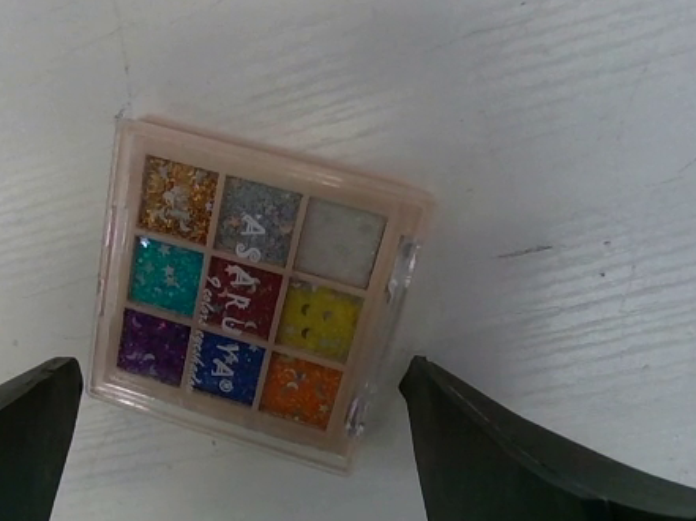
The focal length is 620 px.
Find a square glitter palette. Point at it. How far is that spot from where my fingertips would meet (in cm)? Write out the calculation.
Where the fingertips would meet: at (242, 376), depth ≈ 14.9 cm
Square glitter palette: at (256, 267), depth ≈ 14.3 cm
Ahead = object depth - fingertip depth = 14.3 - 14.9 = -0.6 cm
Right of the fingertips ≈ 0.3 cm
Down from the fingertips ≈ -2.6 cm
Straight-line distance = √(ahead² + right² + down²) = √((-0.6)² + 0.3² + (-2.6)²) = 2.7 cm
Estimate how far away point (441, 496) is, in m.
0.125
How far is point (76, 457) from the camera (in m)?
0.179
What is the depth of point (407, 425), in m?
0.154
